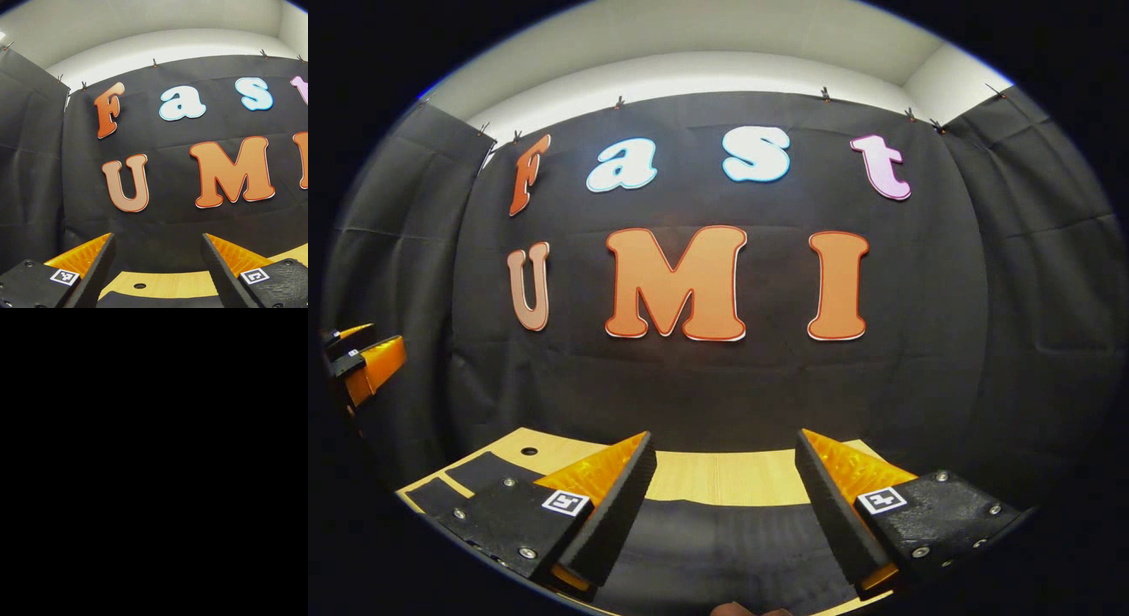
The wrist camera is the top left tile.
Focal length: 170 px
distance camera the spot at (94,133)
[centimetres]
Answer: The camera is 101.7 centimetres from the spot at (94,133).
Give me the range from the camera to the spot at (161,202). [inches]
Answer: Estimated at 30.0 inches.
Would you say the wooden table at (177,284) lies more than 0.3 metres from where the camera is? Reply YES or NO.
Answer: YES
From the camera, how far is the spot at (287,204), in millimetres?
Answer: 526 millimetres or so.
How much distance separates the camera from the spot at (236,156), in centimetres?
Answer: Close to 67.9 centimetres.
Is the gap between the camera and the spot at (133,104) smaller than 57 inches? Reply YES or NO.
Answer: YES
